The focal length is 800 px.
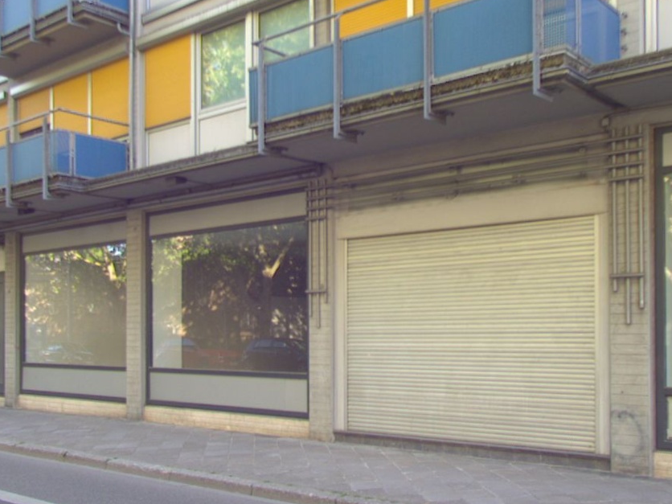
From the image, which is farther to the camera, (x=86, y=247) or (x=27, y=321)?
(x=27, y=321)

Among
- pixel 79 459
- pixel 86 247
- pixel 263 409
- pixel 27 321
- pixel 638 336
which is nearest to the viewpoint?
pixel 638 336

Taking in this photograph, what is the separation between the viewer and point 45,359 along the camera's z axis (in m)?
15.8

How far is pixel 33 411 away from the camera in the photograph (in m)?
15.0

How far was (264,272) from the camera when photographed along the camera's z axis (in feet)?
68.9

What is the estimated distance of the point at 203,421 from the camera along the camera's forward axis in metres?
11.9

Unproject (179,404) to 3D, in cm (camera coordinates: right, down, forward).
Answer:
(-244, 232, 1226)

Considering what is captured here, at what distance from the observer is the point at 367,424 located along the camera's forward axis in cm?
1002

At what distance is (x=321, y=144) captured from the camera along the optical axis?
9.52m

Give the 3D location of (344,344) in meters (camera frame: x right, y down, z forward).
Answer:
(0.10, 1.17, 10.37)

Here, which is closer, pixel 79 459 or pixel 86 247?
pixel 79 459

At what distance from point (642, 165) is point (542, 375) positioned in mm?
2313

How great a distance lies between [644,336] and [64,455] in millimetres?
7073

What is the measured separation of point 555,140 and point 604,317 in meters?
1.90

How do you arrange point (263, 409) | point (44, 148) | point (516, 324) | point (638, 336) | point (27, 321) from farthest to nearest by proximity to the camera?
point (27, 321) > point (44, 148) > point (263, 409) > point (516, 324) > point (638, 336)

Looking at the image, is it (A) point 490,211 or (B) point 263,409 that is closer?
(A) point 490,211

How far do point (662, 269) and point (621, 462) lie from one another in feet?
6.18

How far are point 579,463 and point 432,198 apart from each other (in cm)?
335

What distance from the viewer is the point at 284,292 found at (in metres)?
21.6

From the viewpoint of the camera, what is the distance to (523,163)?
8.83 meters

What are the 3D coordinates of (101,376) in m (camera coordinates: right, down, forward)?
(-4.09, 2.11, 13.67)

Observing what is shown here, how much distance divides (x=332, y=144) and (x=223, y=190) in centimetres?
263

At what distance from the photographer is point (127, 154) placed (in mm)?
13265
